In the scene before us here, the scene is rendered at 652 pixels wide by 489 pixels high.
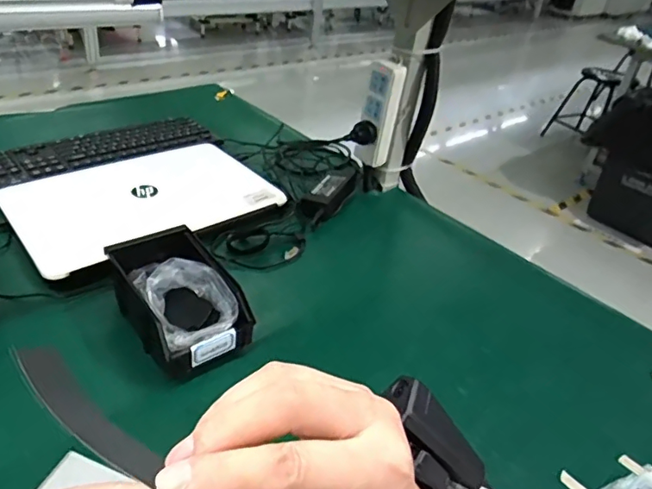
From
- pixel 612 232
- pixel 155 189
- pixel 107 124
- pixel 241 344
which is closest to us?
pixel 241 344

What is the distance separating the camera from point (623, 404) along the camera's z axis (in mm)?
610

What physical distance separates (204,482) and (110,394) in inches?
15.30

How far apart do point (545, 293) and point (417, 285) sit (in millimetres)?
167

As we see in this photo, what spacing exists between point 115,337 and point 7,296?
151 mm

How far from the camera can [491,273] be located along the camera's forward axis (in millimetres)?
737

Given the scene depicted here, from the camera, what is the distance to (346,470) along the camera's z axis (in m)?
0.19

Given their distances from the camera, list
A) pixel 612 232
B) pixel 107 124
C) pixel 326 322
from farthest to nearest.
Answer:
pixel 612 232 → pixel 107 124 → pixel 326 322

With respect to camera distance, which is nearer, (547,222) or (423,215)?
(423,215)

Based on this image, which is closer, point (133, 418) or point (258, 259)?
point (133, 418)

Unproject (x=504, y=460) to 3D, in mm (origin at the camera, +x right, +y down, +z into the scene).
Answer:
(174, 211, 532)

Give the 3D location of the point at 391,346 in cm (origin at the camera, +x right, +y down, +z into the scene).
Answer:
(7.8, 12.2, 63.8)

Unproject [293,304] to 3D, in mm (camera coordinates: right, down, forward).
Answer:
(-43, 78, 686)

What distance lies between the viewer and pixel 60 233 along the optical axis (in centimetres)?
68.4

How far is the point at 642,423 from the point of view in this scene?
1.946 ft

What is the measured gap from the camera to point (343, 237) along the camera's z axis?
2.584 feet

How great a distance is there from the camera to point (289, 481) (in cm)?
18.4

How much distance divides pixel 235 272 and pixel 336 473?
1.733 ft

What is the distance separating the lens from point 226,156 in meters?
0.91

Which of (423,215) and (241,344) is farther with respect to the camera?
(423,215)

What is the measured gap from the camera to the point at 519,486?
519 mm

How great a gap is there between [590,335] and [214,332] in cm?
46.3

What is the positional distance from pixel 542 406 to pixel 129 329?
469 millimetres
